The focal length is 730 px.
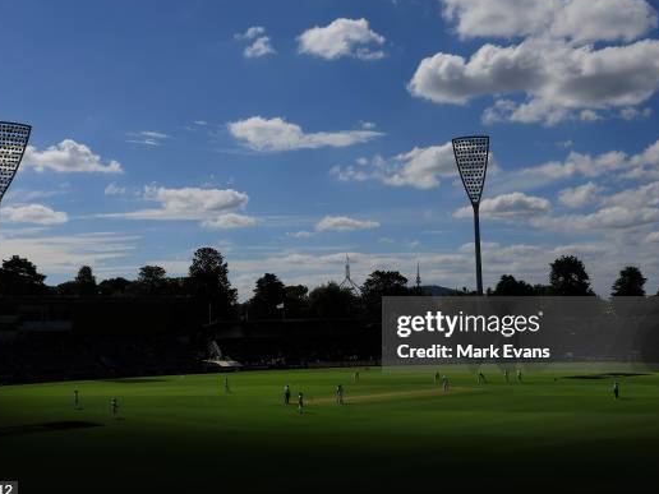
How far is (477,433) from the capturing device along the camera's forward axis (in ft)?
109

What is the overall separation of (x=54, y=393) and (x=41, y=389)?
6.62 m

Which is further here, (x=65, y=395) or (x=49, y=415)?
(x=65, y=395)

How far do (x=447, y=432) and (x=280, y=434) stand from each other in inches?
305

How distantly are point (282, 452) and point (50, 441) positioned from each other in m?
11.4

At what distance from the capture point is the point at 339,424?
37453mm

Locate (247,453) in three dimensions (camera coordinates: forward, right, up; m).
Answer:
(28.50, -3.24, -8.12)

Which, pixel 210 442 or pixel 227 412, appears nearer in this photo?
pixel 210 442

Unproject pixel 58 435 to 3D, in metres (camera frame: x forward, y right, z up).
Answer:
(34.28, -12.90, -8.98)

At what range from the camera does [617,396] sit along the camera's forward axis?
48790mm

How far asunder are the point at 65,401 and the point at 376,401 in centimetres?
2336

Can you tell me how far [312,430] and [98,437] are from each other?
10.0 meters

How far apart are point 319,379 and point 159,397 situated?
23743 millimetres

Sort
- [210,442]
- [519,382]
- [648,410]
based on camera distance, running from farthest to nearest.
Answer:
[519,382], [648,410], [210,442]

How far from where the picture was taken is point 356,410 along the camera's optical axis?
4414cm

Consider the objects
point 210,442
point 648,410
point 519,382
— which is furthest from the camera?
point 519,382

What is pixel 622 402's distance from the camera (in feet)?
150

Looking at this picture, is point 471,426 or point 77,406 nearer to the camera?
point 471,426

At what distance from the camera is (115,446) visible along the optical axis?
30746mm

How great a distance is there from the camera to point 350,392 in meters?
58.3

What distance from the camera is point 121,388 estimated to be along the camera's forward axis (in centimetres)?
6821

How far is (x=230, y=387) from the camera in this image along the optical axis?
6697 cm

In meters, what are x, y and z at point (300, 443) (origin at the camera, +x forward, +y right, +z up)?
(31.00, -1.23, -8.39)
